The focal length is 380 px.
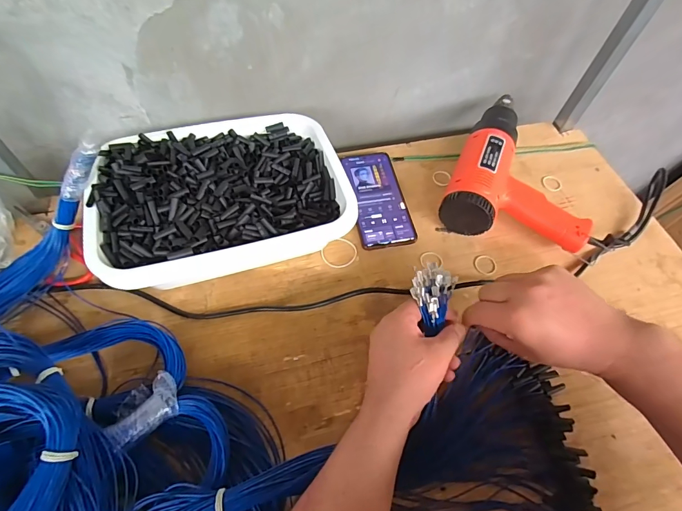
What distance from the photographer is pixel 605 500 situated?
1.220 feet

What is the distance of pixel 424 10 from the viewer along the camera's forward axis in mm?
530

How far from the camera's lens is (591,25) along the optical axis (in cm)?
62.5

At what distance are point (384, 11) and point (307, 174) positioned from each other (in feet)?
0.831

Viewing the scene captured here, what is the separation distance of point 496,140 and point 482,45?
17.7 centimetres

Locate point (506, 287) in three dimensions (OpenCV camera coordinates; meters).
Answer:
(0.161, 0.031, 0.370)

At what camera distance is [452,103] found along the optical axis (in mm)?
666

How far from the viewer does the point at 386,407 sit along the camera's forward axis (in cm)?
32.9

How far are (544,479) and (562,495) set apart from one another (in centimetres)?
1.8

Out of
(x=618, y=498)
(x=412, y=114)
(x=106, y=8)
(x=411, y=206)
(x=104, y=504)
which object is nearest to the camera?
(x=104, y=504)

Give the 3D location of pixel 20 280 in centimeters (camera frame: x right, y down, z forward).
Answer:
(-35.5, 2.8, 42.3)

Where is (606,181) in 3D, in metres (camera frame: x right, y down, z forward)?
(0.425, -0.119, 0.610)

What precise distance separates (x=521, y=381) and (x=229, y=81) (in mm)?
531

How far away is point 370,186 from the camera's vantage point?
1.828ft

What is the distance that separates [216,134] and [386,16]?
0.937ft

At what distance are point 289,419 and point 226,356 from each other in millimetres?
99

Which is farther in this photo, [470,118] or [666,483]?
[470,118]

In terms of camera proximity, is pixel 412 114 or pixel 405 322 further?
pixel 412 114

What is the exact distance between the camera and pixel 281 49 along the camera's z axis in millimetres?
509

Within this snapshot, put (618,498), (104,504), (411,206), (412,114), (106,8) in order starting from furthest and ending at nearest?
(412,114) → (411,206) → (106,8) → (618,498) → (104,504)

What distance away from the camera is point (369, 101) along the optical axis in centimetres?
62.4

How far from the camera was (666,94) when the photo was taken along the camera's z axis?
0.846 m

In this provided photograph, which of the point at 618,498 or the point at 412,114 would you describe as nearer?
the point at 618,498
